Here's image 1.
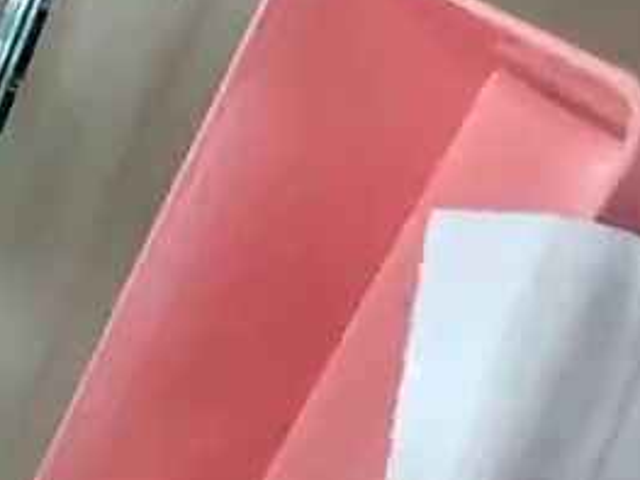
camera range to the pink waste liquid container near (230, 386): 44.6 cm
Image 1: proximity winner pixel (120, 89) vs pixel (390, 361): pixel (390, 361)
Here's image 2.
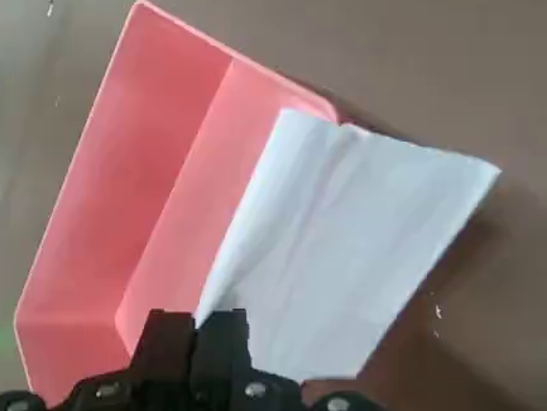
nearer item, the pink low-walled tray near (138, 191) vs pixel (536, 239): pixel (536, 239)
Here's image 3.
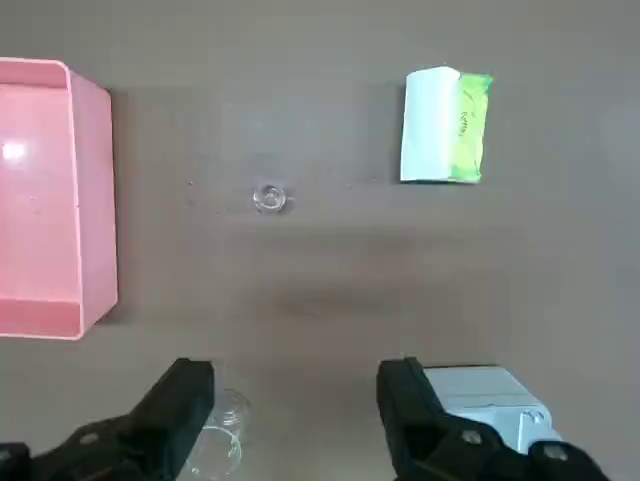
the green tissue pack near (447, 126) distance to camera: 45.6 cm
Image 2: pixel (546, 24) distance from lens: 25.4 cm
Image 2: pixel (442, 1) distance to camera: 29.5 cm
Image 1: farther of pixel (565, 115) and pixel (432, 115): pixel (432, 115)
